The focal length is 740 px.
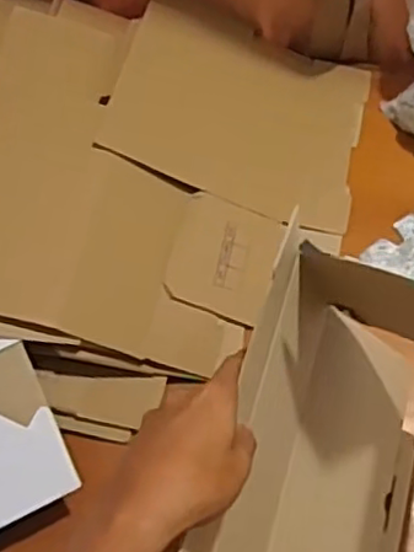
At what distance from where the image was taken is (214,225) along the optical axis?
84.2cm

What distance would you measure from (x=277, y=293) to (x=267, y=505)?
19.7cm

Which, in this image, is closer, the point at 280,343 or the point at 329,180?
the point at 280,343

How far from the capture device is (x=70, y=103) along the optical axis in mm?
832

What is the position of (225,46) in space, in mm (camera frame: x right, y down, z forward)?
(24, -306, 965)

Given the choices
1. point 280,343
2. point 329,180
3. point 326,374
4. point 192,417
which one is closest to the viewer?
point 192,417

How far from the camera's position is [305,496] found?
25.57 inches

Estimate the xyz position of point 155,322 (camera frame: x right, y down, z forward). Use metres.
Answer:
(-0.052, 0.047, 0.787)

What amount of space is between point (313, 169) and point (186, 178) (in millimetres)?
169

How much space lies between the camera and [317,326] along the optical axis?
0.676 metres

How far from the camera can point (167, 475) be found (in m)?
0.432

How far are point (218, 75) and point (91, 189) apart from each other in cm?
26.2

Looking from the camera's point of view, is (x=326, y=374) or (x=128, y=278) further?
(x=128, y=278)

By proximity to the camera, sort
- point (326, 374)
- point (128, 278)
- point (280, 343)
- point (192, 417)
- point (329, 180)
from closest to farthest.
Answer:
1. point (192, 417)
2. point (280, 343)
3. point (326, 374)
4. point (128, 278)
5. point (329, 180)

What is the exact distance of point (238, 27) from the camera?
97.7 centimetres

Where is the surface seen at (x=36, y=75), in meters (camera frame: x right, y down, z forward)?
(-0.190, -0.225, 0.833)

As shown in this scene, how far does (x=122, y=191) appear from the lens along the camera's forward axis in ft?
2.672

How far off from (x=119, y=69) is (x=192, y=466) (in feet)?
1.888

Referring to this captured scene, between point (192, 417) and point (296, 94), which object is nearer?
point (192, 417)

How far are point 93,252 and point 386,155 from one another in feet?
1.306

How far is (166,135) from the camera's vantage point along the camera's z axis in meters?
0.876

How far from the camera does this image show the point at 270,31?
0.978m

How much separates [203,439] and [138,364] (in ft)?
1.081
